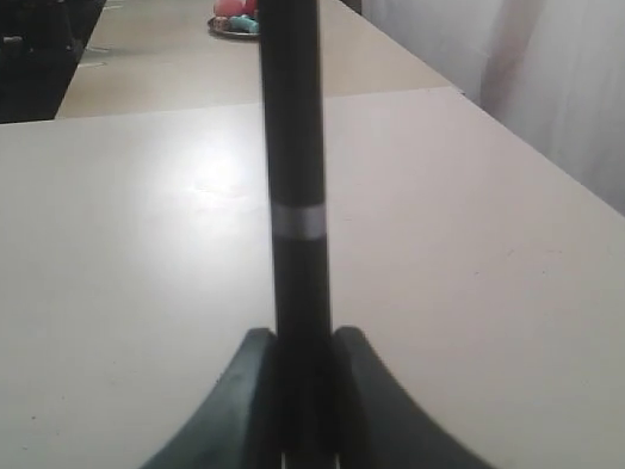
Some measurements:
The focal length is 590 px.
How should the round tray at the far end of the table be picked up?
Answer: Keep it level and lift it by its rim so the things on it don't slide off.
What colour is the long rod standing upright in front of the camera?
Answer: Black or very dark grey
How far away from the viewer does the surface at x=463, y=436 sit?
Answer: 416 millimeters.
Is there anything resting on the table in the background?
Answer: Yes, there is a round tray with some colourful things on it.
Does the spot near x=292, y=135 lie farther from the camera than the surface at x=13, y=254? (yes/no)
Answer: No.
